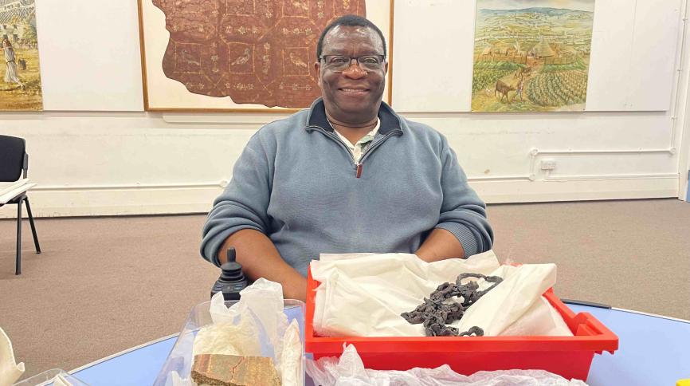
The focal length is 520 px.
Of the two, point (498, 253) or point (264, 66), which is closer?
point (498, 253)

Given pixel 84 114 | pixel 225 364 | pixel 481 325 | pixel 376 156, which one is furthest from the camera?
pixel 84 114

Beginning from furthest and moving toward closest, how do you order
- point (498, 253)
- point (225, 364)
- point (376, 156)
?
point (498, 253) → point (376, 156) → point (225, 364)

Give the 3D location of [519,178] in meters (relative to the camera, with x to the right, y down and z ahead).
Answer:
(1.50, -0.13, 4.51)

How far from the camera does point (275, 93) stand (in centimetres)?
393

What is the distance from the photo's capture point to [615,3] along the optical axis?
171 inches

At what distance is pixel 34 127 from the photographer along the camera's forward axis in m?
3.77

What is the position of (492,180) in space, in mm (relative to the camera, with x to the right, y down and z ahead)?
(1255, -105, 4457)

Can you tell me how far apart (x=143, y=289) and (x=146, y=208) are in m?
1.46

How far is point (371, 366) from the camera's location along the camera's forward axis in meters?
0.68

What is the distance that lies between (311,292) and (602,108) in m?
4.42

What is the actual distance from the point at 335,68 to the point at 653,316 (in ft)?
3.08

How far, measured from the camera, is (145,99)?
3.82 metres

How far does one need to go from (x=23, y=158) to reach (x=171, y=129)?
114 centimetres

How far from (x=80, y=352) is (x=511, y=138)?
3573 mm

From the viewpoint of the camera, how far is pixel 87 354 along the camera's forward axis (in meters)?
2.05

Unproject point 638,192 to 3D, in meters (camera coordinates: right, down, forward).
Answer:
(2.66, 0.00, 4.76)

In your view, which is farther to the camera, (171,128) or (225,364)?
(171,128)

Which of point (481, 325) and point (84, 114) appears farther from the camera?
point (84, 114)

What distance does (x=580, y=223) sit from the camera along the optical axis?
3951mm

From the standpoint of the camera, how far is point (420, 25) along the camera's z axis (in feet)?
13.4

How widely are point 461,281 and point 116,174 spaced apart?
357 centimetres

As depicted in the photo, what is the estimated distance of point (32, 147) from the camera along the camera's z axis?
3791mm
